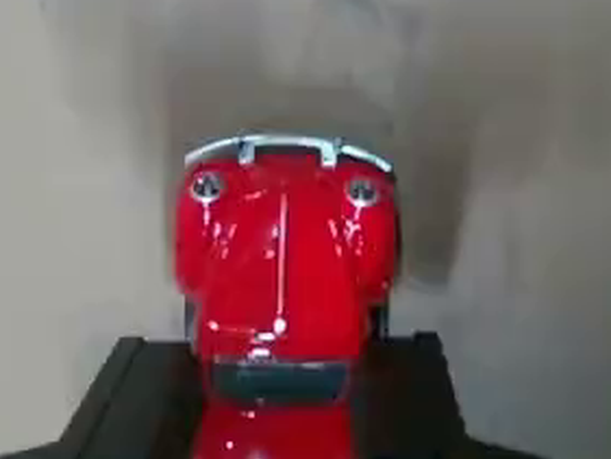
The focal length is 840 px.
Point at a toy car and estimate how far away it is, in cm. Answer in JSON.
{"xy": [288, 242], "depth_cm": 14.4}
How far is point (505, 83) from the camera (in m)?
0.182
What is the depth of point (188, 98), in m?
0.186
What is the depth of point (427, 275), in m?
0.193
